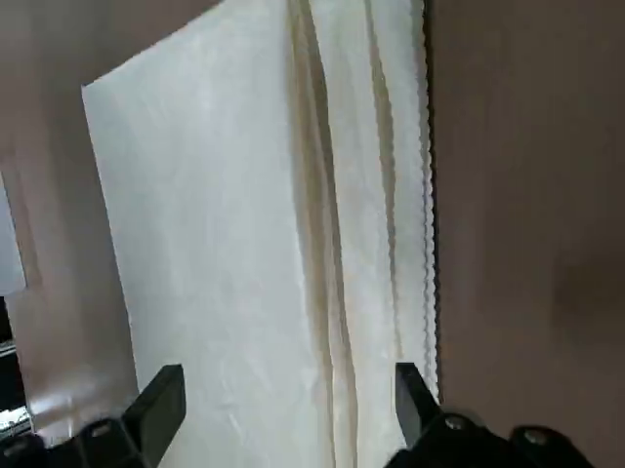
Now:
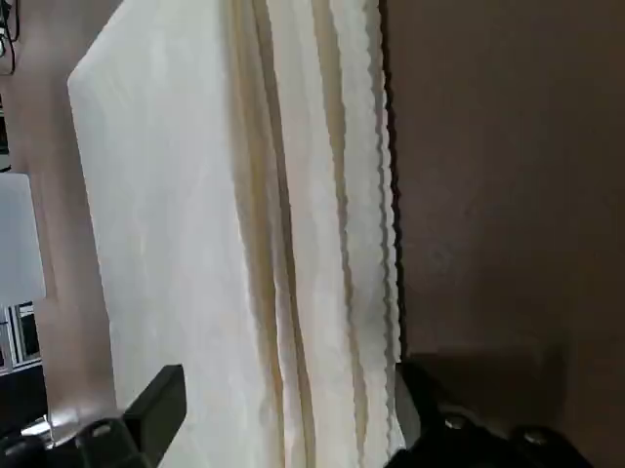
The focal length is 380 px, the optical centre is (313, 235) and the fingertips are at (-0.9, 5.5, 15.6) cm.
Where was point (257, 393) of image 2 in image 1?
[310, 373]
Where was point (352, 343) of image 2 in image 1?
[396, 338]
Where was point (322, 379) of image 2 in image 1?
[370, 367]
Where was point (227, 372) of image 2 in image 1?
[274, 359]
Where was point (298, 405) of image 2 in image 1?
[347, 386]
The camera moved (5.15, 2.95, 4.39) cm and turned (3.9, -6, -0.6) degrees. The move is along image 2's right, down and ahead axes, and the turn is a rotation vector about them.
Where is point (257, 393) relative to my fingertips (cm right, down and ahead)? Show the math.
Same point in image 1: (310, 373)
Lens distortion: small
With the camera's turn undone = (310, 373) rotated by (-3.9, 6, 0.6) degrees = (349, 404)
Shift in x = 349 − 257 = 92 px
Pixels from centre = 349 − 313 = 36 px
Depth = (focal length × move right − pixels from centre × move ahead) ÷ shift = (380 × 5.15 − 36 × 4.39) ÷ 92 = (1957 − 158.04) ÷ 92 = 1798.96 ÷ 92 = 19.6 cm
Right of the camera = (x − centre x) × depth ÷ focal length = (257 − 313) × 19.6 ÷ 380 = -2.9 cm
Down from the camera = (y − centre y) × depth ÷ focal length = (393 − 235) × 19.6 ÷ 380 = 8.1 cm
From the fingertips = (right, down, depth) − fingertips = (-2.9, 8.1, 19.6) − (-0.9, 5.5, 15.6) = (-2.0, 2.6, 4.0) cm
If I closed now, would that point be between the fingertips? no
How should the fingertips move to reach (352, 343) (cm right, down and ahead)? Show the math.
Same point in image 1: (396, 338)
Lens distortion: small
With the camera's turn undone = (396, 338) rotated by (-3.9, 6, 0.6) degrees = (440, 371)
Shift in x = 440 − 352 = 88 px
Pixels from centre = 440 − 313 = 127 px
Depth = (focal length × move right − pixels from centre × move ahead) ÷ shift = (380 × 5.15 − 127 × 4.39) ÷ 88 = (1957 − 557.53) ÷ 88 = 1399.47 ÷ 88 = 15.9 cm
Right of the camera = (x − centre x) × depth ÷ focal length = (352 − 313) × 15.9 ÷ 380 = 1.6 cm
Down from the camera = (y − centre y) × depth ÷ focal length = (343 − 235) × 15.9 ÷ 380 = 4.5 cm
From the fingertips = (right, down, depth) − fingertips = (1.6, 4.5, 15.9) − (-0.9, 5.5, 15.6) = (2.5, -1.0, 0.3) cm
If I closed now, would that point be between the fingertips? maybe
